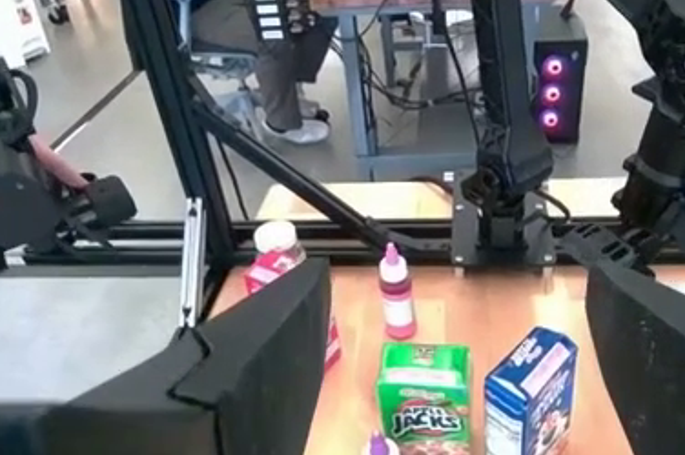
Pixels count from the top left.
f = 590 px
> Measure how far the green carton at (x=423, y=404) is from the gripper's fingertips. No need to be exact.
That's about 392 millimeters.
